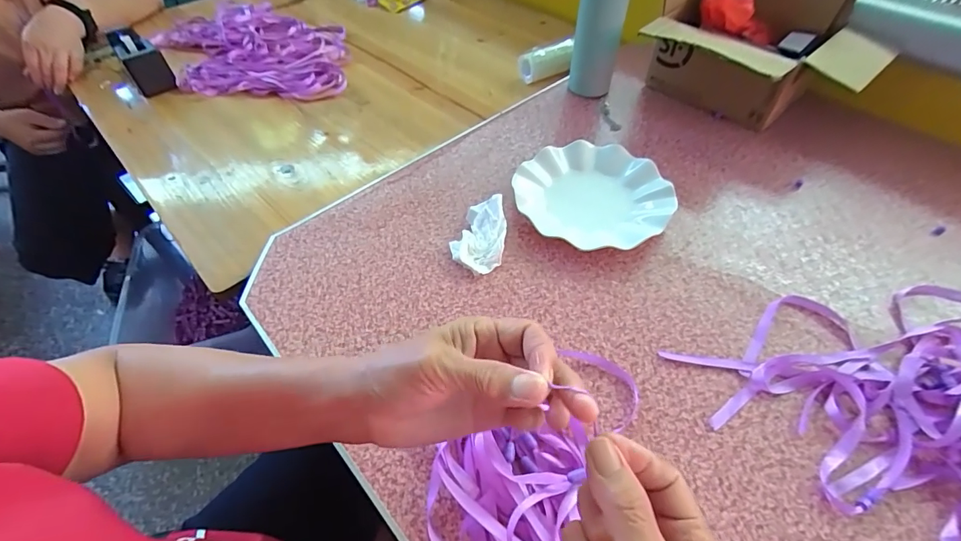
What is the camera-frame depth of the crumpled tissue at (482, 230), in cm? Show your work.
Edges: (484, 200), (484, 274)
Actual size across the view ≈ 8.6 cm
Apparent size = 274 - 200 = 74 px
Focal length ≈ 430 px
Distance from the camera = focal length * actual size / apparent size = 430 * 8.6 / 74 = 50.0 cm
